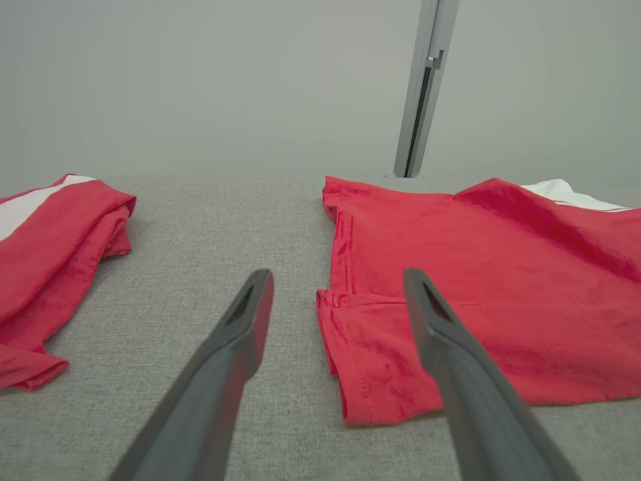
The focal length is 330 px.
**Question:** Depth-wise, how much farther is the spot at pixel (x=547, y=51) than the spot at pixel (x=625, y=360)?
**Answer:** The additional distance from the camera to the spot at pixel (x=547, y=51), beyond the spot at pixel (x=625, y=360), is 46.7 cm.

**Question:** Depth of the spot at pixel (x=416, y=159) from the viewer?
**Answer:** The range from the camera to the spot at pixel (x=416, y=159) is 77.7 cm.

**Question:** From where this photo was taken, how far away is the spot at pixel (x=296, y=91)?
**Answer:** The spot at pixel (x=296, y=91) is at a depth of 69.1 cm.

**Question:** Tell me the distance from the viewpoint to the spot at pixel (x=151, y=172).
**Answer:** The camera is separated from the spot at pixel (x=151, y=172) by 78.0 cm.

